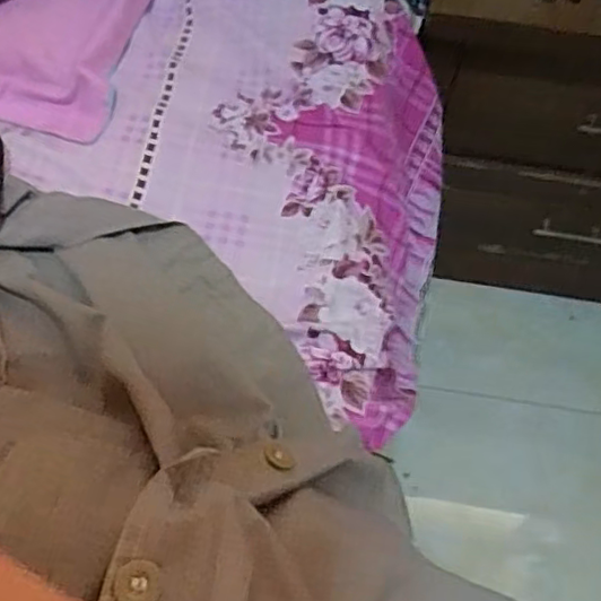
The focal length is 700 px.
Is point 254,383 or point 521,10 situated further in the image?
point 521,10

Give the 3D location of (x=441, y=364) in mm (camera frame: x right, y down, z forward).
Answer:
(195, 88, 969)

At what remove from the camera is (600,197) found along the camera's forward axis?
812mm

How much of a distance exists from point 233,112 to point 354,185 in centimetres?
11.8

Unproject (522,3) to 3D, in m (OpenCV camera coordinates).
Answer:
(0.222, -0.296, 0.667)

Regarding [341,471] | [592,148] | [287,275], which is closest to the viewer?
[341,471]

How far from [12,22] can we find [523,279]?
729mm

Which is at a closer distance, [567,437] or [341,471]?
[341,471]

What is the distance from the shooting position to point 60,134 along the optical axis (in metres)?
0.558

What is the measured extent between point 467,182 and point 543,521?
432mm

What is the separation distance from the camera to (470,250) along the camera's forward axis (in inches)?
37.01

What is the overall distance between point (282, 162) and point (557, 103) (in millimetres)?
337

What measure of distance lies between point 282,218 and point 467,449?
1.715ft

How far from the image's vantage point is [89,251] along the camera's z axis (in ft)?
1.626

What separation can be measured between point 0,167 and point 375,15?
343mm

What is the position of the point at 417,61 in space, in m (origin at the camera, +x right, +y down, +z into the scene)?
(0.111, -0.228, 0.646)

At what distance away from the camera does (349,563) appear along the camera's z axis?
1.032 ft

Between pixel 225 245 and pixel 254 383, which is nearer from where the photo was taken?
pixel 254 383

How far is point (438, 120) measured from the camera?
0.672 metres

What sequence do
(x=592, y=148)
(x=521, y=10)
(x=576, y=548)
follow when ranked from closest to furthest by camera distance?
(x=521, y=10) < (x=592, y=148) < (x=576, y=548)

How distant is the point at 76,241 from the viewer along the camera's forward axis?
1.634ft

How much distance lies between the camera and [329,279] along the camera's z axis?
512 millimetres

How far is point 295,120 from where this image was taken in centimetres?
57.4
